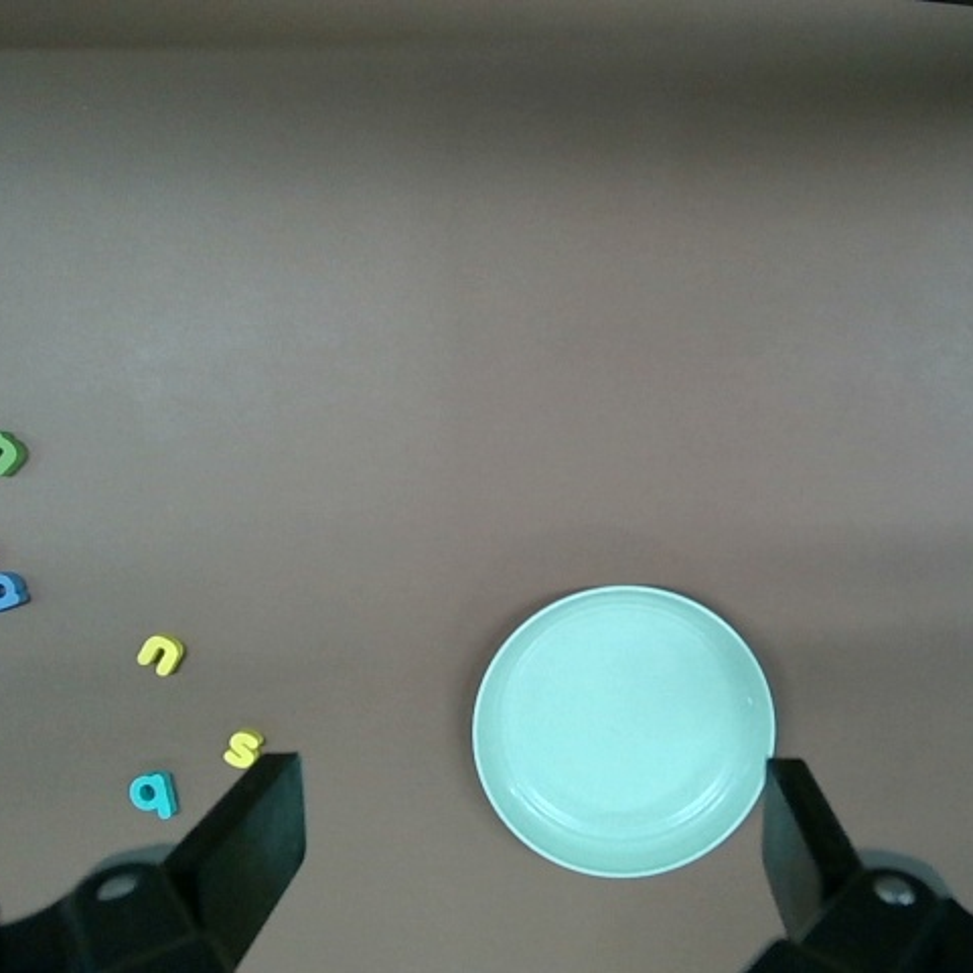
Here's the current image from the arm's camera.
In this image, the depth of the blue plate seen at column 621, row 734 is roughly 53.5 cm.
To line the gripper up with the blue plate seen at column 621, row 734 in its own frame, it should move 3.4 cm to the right and 15.0 cm down.
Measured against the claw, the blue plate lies right.
